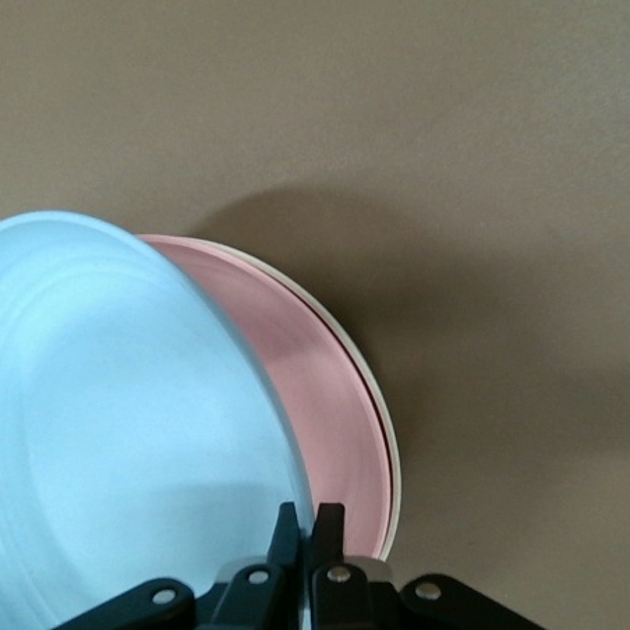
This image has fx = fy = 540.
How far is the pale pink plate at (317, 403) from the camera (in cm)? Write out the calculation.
Physical span ~ 13.6 cm
Edge pixels: (217, 244), (396, 521)
Span in pixels = sqrt((396 - 217)**2 + (521 - 244)**2) = 330 px
Depth = focal length * physical span / span in pixels = 540 * 13.6 / 330 = 22.3 cm
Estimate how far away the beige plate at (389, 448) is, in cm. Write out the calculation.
Physical span ~ 13.8 cm
Edge pixels: (217, 243), (397, 523)
Span in pixels = sqrt((397 - 217)**2 + (523 - 243)**2) = 333 px
Depth = focal length * physical span / span in pixels = 540 * 13.8 / 333 = 22.4 cm
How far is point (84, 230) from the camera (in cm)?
17.1
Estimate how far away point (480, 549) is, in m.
0.23
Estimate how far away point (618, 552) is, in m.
0.21
